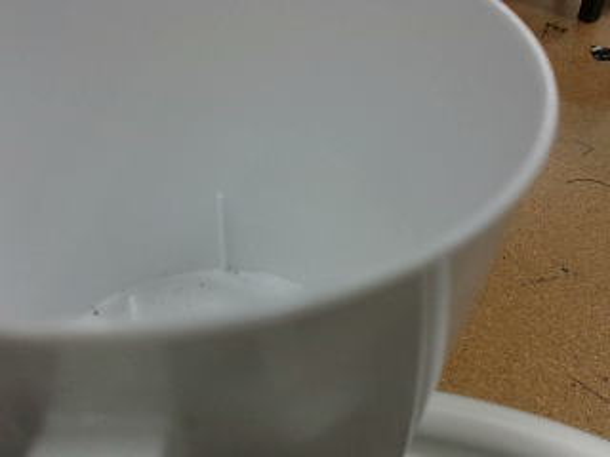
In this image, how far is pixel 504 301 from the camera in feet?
1.340

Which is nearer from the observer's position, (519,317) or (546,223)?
(519,317)

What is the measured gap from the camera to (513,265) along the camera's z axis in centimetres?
43.5

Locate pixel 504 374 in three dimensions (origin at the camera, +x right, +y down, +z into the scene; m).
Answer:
(0.118, 0.091, 0.365)

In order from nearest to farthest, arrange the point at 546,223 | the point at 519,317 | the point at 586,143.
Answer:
the point at 519,317, the point at 546,223, the point at 586,143

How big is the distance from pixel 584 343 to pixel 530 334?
0.107ft

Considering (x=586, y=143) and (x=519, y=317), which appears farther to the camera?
(x=586, y=143)

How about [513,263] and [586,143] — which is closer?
[513,263]

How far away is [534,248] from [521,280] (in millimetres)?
38

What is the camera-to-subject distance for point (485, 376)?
0.364 metres

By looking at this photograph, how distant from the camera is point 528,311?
0.401 metres

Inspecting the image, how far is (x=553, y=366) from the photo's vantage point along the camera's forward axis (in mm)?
367

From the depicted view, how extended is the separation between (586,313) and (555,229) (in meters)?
0.086

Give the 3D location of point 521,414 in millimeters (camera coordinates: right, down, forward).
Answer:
(49, 45, 141)

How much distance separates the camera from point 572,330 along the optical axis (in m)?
0.387

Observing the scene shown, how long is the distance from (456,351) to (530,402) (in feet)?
0.174

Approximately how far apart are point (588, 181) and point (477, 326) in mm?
198

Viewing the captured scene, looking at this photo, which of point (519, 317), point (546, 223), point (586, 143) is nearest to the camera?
point (519, 317)

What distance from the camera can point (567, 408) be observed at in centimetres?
34.4

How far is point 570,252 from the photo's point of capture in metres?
0.442

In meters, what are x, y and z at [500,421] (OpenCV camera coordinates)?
(0.044, 0.046, 0.140)

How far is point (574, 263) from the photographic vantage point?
0.433 meters

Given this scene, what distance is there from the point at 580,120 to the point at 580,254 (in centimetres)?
19.7
